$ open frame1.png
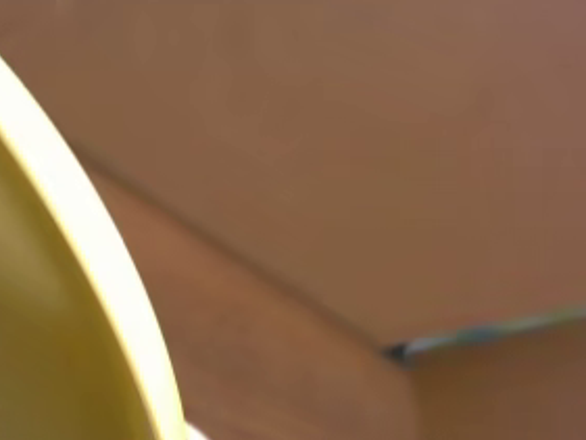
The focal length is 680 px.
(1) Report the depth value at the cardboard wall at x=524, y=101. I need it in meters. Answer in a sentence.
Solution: The camera is 0.511 m from the cardboard wall at x=524, y=101.
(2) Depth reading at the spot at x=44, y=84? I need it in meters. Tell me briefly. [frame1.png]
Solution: Estimated at 0.469 m.
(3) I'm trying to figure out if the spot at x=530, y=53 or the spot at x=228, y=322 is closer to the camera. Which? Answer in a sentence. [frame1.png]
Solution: The spot at x=530, y=53 is closest.
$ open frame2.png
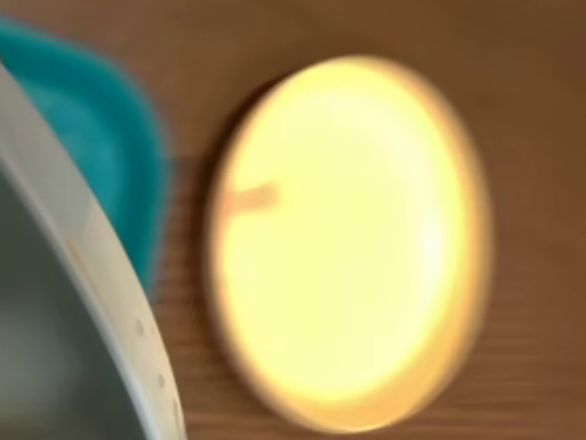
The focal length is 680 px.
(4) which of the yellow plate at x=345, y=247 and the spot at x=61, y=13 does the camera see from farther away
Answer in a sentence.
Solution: The yellow plate at x=345, y=247 is the farther one.
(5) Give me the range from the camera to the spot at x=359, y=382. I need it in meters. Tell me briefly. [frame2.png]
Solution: 0.363 m, roughly.
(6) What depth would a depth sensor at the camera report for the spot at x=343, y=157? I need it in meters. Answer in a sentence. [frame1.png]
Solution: That's 0.562 m.
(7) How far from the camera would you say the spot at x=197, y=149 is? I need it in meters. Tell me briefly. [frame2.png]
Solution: Maybe 0.311 m.
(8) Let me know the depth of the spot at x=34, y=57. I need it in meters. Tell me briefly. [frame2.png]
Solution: Close to 0.255 m.
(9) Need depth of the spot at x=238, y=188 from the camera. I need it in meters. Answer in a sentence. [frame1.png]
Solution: The depth is 0.594 m.
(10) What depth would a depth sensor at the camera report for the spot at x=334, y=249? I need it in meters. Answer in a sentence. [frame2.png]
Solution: I'd say 0.354 m.
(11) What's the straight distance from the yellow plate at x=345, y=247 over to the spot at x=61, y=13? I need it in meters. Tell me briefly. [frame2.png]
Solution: Best guess: 0.180 m.
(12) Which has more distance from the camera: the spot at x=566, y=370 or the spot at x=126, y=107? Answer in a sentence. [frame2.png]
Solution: The spot at x=566, y=370 lies farther out.
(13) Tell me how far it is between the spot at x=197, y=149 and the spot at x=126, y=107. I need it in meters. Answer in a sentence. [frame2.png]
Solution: The distance is about 0.045 m.
